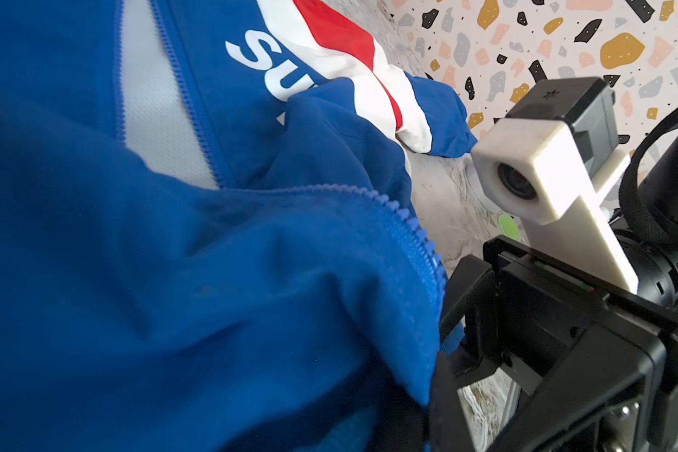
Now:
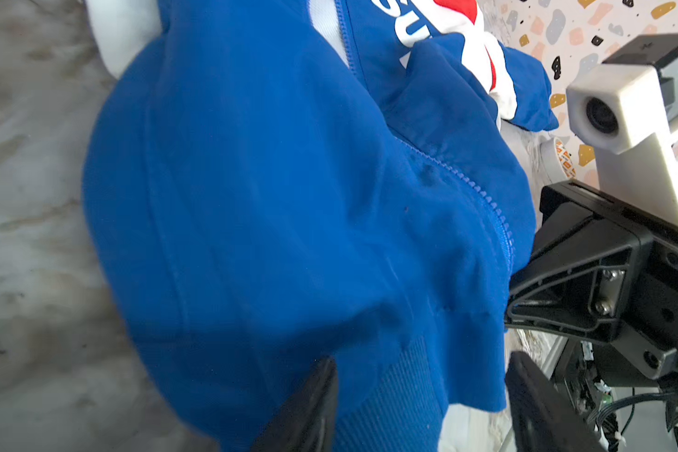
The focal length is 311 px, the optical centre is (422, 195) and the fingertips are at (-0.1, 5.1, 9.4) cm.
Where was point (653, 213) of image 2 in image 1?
[592, 273]
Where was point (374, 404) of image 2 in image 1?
out of view
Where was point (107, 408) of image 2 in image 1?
out of view
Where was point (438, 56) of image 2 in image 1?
[312, 114]
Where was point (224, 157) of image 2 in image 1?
out of view
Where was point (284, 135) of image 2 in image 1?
out of view
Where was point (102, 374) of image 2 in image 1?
out of view
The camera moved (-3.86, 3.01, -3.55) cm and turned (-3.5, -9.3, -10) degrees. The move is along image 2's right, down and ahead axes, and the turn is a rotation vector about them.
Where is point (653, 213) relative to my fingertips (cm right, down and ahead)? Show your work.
Match in image 1: (592, 273)
Lens distortion: small
Corrected for the turn = (592, 273) rotated by (3.5, 9.3, 10) degrees = (644, 296)
Shift in y = 296 - 213 = 83 px
Pixels from centre = 296 - 195 = 101 px
Depth = (focal length * move down - pixels from centre * move ahead) / shift = (311 * 3.01 - 101 * (-3.55)) / 83 = (936.11 - (-358.55)) / 83 = 1294.66 / 83 = 15.6 cm
Right of the camera = (x - centre x) * depth / focal length = (653 - 422) * 15.6 / 311 = 11.6 cm
Down from the camera = (y - centre y) * depth / focal length = (213 - 195) * 15.6 / 311 = 0.9 cm
From the fingertips = (right, down, depth) - fingertips = (11.6, 0.9, 15.6) - (-0.1, 5.1, 9.4) = (11.7, -4.2, 6.2) cm
Between the fingers? no
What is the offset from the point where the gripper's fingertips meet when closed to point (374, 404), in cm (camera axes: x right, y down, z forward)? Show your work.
Match in image 1: out of view, so can't triangulate
Depth ≈ 10.3 cm
Right of the camera ≈ -1.6 cm
Down from the camera ≈ 6.4 cm
From the fingertips = (right, down, depth) - fingertips = (-1.6, 6.4, 10.3) - (-0.1, 5.1, 9.4) = (-1.5, 1.3, 0.9) cm
Between the fingers? maybe
